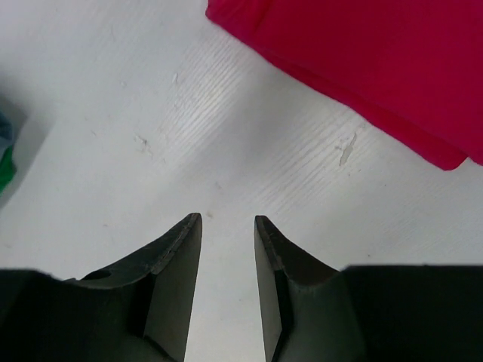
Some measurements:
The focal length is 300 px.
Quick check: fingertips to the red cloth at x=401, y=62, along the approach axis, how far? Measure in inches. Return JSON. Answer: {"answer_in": 4.0}
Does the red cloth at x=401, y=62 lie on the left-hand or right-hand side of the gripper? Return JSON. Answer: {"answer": "right"}
